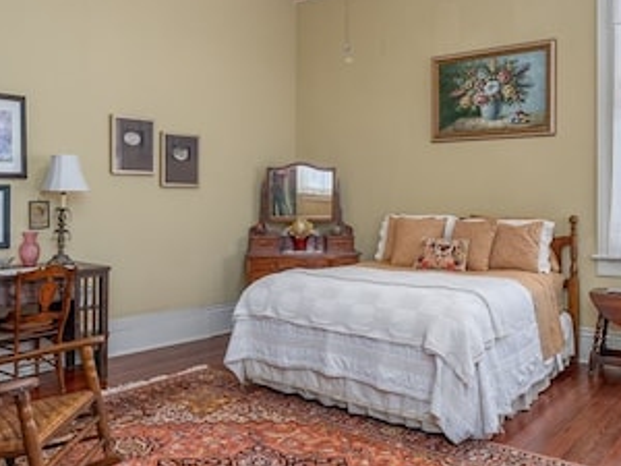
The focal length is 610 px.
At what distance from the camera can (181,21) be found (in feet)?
16.3

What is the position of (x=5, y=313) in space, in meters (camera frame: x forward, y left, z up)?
(3.64, 1.85, -0.48)

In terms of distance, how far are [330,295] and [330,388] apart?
0.51 meters

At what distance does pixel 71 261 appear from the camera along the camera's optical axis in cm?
408

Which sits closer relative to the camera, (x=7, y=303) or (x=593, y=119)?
(x=7, y=303)

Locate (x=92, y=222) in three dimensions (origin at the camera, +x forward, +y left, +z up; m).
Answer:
(4.45, 1.62, 0.08)

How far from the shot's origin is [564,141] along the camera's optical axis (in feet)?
15.0

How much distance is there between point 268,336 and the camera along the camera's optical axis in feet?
12.1

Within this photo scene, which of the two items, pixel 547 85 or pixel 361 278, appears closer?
pixel 361 278

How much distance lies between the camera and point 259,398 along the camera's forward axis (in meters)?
3.61

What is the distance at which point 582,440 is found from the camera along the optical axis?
3.08m

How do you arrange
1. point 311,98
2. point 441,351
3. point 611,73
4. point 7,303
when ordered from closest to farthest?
point 441,351
point 7,303
point 611,73
point 311,98

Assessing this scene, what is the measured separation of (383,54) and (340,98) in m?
0.60

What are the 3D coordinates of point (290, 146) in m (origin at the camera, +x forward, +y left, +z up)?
(6.14, 0.21, 0.90)

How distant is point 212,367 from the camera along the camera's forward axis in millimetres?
4290

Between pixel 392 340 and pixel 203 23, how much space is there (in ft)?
11.1

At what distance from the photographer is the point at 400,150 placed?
5470 millimetres

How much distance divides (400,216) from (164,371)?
2266mm

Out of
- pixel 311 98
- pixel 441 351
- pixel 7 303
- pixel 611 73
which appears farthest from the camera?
pixel 311 98

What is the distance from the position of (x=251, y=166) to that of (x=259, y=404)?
8.99 feet

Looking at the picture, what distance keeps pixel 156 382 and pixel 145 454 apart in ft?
3.68

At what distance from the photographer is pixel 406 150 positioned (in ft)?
17.8
